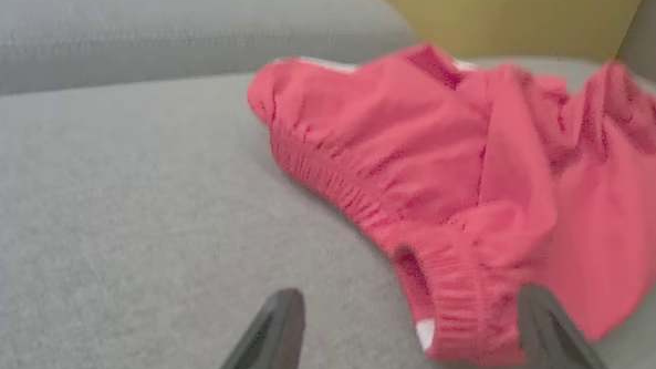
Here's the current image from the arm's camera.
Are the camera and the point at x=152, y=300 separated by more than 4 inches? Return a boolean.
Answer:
True
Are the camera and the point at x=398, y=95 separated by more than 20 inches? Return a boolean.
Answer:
False
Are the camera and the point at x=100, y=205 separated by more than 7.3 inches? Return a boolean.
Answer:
True
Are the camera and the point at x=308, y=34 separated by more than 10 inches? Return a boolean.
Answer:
True
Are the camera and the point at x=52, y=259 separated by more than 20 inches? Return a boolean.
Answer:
False
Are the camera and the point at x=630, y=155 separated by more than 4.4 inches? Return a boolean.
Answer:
True
